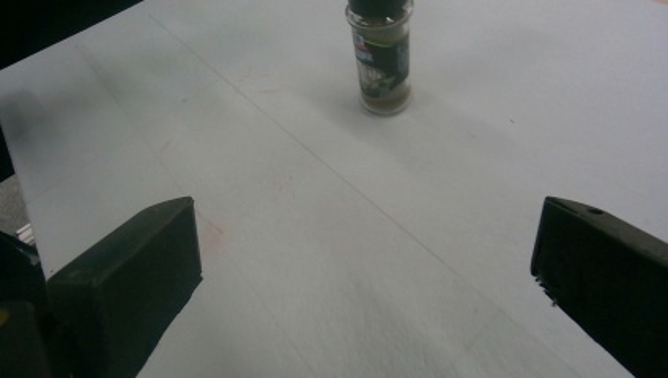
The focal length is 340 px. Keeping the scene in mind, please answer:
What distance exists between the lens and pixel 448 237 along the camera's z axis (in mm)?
205

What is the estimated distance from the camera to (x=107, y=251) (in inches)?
2.53

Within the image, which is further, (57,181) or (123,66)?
(123,66)

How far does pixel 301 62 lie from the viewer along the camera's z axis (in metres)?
0.324

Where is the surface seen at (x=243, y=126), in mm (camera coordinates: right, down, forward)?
(-76, -52, 289)

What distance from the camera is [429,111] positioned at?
0.863ft

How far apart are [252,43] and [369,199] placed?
230 mm

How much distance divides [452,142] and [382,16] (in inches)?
3.87

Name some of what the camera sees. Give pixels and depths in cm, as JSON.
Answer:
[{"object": "jar", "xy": [378, 65], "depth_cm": 22.8}]

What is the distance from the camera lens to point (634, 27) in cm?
27.6

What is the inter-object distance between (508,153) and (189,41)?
1.130 feet

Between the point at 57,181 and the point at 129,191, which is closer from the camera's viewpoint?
the point at 129,191

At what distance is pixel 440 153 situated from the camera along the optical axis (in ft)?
0.787

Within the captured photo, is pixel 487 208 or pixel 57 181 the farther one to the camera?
pixel 57 181

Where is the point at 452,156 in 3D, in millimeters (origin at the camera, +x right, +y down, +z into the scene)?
(83, -22, 236)

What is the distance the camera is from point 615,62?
0.850ft

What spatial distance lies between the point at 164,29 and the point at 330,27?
20.6cm

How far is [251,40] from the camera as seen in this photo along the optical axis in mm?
360
